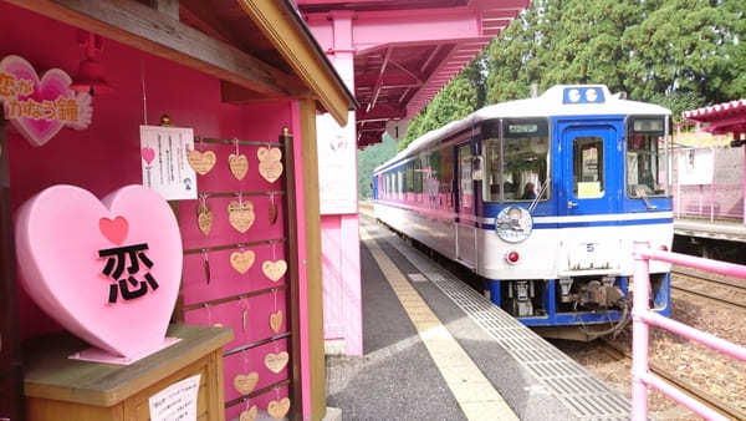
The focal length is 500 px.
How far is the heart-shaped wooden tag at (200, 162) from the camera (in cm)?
252.9
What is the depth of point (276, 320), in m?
3.074
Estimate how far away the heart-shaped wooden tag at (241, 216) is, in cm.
277.7
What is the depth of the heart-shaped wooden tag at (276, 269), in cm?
303.7
